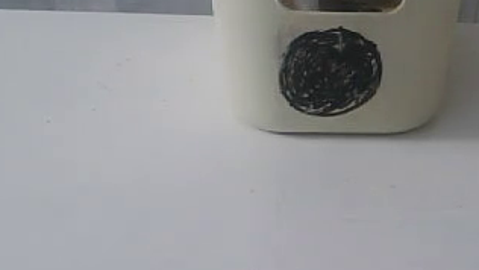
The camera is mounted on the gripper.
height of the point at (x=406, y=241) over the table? 0.0 inches
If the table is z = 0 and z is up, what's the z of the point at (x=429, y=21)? 3.4 inches
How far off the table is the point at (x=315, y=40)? 3.0 inches
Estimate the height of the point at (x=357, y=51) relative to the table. 2.7 inches
